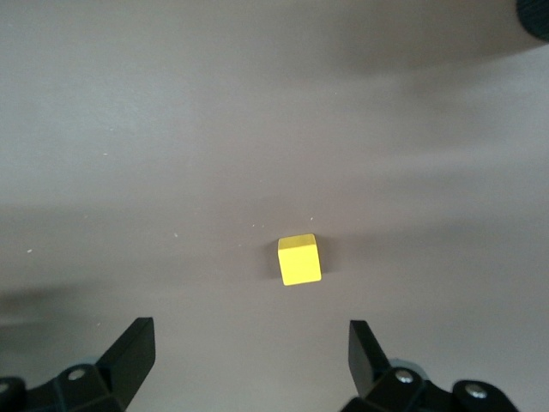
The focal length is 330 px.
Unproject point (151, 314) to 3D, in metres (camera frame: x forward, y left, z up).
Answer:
(0.494, 0.187, -0.160)

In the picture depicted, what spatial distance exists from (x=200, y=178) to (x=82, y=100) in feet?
0.594

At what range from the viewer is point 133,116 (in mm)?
431

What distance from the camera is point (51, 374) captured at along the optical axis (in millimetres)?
524

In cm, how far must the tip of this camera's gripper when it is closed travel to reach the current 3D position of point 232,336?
36.3

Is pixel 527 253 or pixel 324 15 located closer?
pixel 324 15

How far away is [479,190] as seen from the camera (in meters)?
0.435

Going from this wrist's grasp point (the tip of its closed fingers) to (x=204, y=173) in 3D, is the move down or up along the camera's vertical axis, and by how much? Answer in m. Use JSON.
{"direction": "up", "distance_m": 0.105}

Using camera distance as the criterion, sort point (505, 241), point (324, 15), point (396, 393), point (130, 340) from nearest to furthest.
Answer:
point (396, 393)
point (130, 340)
point (324, 15)
point (505, 241)

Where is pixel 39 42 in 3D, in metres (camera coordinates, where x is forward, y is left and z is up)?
(0.415, 0.299, 0.208)

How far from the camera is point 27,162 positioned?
45.0 cm

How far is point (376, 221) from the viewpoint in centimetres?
44.9

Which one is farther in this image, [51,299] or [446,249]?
[51,299]

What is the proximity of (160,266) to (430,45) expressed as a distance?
0.458 metres

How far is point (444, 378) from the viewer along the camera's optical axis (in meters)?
0.499

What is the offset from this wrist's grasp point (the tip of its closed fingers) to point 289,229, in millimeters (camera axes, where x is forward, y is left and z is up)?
(293, -28, 29)

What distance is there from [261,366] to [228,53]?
446 millimetres

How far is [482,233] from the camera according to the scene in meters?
0.447

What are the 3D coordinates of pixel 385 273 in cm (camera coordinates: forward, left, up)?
(46.5, -15.3, -9.3)

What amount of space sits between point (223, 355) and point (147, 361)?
0.397 meters

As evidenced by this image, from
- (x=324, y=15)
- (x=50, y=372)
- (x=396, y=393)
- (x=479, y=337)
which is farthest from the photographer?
(x=50, y=372)

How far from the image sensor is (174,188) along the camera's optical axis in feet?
1.476

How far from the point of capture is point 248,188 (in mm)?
446

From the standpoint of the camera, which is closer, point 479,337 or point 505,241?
point 505,241

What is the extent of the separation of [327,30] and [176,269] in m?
0.374

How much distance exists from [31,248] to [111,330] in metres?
0.166

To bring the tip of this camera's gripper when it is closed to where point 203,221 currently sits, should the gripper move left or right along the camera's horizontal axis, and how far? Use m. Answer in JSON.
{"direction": "left", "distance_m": 0.090}
